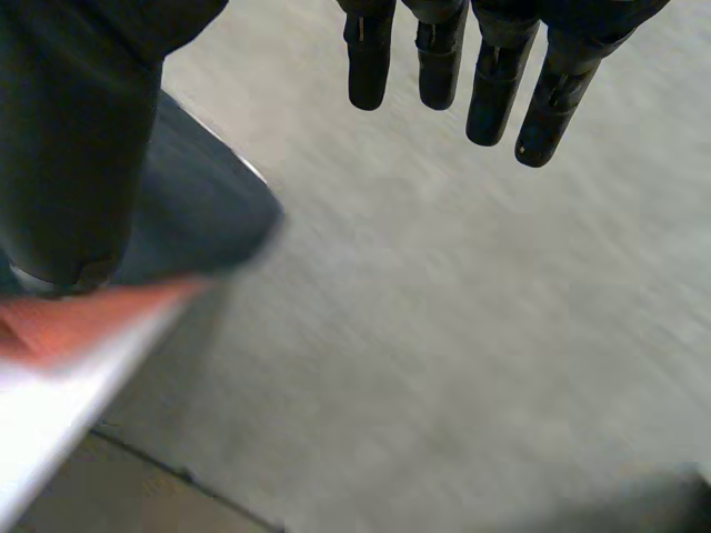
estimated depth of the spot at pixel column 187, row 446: 90 cm
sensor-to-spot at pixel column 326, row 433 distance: 85 cm
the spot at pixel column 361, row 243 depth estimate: 68 cm
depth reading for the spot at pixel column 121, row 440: 91 cm
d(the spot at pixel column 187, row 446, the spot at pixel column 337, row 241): 57 cm
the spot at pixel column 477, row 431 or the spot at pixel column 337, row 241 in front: the spot at pixel column 337, row 241
